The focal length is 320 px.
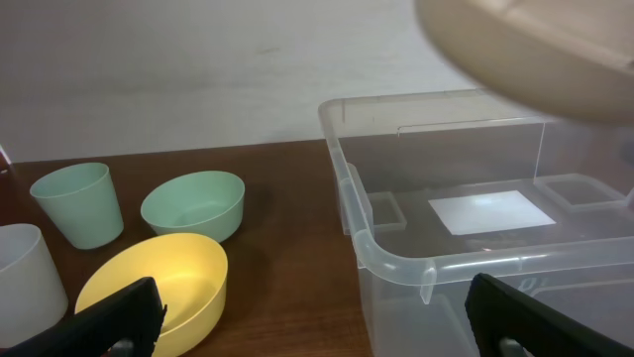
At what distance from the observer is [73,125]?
1.930 ft

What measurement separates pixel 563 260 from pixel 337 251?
8.58 inches

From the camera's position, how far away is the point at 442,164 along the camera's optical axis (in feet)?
1.392

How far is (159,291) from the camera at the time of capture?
0.311 meters

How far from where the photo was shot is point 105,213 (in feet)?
1.216

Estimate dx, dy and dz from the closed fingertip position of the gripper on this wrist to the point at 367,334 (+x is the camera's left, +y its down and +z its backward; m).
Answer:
(-0.041, 0.095, -0.170)

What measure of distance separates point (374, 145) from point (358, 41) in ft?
0.781

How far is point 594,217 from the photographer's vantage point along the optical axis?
0.373 meters

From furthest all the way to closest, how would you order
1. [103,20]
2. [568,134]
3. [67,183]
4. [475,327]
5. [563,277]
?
1. [103,20]
2. [568,134]
3. [67,183]
4. [563,277]
5. [475,327]

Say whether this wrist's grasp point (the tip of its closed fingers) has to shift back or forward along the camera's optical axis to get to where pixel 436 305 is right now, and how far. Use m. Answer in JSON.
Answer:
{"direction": "forward", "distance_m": 0.091}

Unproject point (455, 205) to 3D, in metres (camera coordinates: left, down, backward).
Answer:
(-0.173, 0.033, -0.406)

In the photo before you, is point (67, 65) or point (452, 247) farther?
point (67, 65)

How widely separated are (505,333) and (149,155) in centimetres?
65.1

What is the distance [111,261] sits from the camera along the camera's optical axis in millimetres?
285

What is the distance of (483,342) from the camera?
0.288 feet

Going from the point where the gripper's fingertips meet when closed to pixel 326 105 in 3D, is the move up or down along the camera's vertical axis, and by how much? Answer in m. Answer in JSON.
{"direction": "up", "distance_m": 0.119}

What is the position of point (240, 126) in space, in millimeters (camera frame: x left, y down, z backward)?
(146, -99, -604)

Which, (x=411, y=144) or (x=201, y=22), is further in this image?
(x=201, y=22)

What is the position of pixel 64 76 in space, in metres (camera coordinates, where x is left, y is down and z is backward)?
(0.437, -0.177, -0.549)

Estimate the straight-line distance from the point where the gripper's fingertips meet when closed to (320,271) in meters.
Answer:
0.242

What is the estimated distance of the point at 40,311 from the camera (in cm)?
26.8

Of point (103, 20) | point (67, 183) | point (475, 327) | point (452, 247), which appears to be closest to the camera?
point (475, 327)

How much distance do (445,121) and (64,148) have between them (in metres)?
0.675

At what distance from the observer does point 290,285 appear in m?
0.314

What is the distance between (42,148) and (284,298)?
60.7 centimetres

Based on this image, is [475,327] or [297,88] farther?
[297,88]

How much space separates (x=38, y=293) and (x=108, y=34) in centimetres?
43.4
